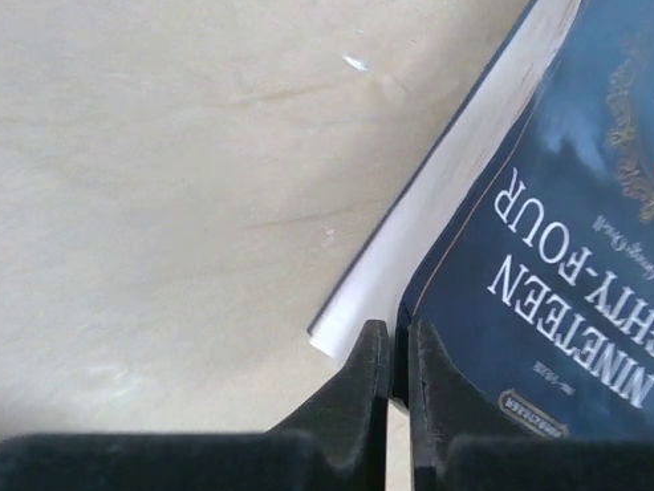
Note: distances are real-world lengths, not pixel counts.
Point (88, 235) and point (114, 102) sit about 5 cm from each other.
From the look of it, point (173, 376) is 21 cm from the camera.
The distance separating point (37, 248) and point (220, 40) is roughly 9 cm.
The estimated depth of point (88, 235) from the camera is 21 cm.
